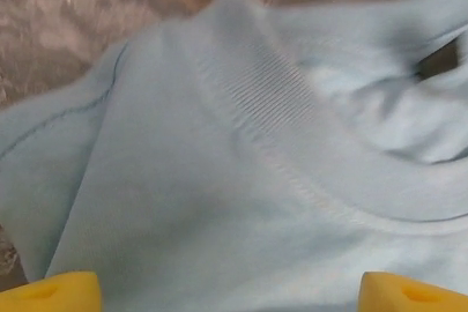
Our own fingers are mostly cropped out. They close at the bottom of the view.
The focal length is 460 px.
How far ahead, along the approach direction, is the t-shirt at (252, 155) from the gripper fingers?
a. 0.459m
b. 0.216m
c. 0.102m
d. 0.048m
d.
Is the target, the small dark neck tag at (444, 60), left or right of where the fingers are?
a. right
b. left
a.
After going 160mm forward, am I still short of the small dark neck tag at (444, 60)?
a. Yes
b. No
b.
